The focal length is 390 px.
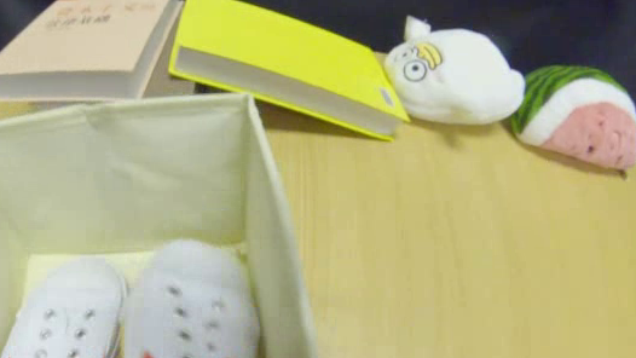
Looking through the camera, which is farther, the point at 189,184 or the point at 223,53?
the point at 223,53

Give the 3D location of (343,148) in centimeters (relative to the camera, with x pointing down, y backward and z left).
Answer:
(-3.9, -43.9, -3.1)

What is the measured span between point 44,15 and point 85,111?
12.41 inches

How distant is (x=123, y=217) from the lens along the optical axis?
257mm

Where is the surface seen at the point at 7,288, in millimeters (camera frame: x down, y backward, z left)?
(95, -211, 225)

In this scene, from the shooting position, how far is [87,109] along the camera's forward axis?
190 millimetres

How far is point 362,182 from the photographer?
0.41m

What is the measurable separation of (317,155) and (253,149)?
0.652ft

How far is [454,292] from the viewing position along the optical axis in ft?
1.13

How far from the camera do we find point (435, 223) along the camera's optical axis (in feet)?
1.30

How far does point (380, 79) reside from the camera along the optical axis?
0.48 metres

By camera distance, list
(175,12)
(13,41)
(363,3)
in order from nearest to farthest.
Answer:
1. (13,41)
2. (175,12)
3. (363,3)

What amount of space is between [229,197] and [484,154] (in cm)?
37.7

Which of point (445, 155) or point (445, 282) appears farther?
point (445, 155)

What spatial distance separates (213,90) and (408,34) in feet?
1.06

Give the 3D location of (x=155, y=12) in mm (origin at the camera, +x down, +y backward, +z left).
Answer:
(-221, -376, 164)

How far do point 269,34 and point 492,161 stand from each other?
33.8 centimetres

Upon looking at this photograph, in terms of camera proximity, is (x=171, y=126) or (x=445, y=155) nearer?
(x=171, y=126)

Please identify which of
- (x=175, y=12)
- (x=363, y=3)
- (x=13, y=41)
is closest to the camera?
(x=13, y=41)

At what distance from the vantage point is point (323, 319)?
298mm

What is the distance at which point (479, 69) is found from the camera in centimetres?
45.7

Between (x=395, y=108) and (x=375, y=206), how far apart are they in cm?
14.2

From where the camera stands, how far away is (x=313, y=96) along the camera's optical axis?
15.81 inches
